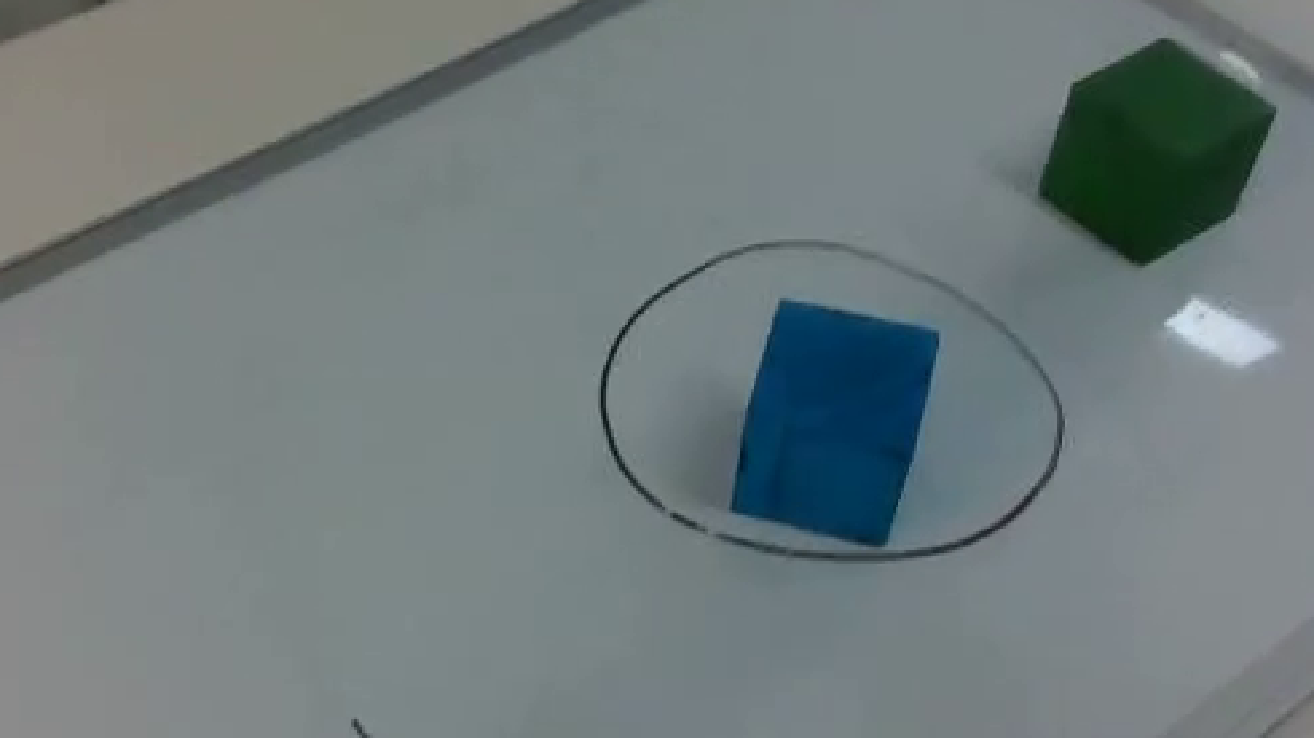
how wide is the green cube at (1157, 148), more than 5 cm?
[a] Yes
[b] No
[a] Yes
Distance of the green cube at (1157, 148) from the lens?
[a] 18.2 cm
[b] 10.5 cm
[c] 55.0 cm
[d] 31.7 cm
[c] 55.0 cm
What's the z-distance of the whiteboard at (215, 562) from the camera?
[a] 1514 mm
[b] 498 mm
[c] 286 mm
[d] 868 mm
[b] 498 mm
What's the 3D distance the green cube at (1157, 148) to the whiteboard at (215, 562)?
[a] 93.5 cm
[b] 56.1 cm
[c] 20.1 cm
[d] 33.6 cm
[d] 33.6 cm
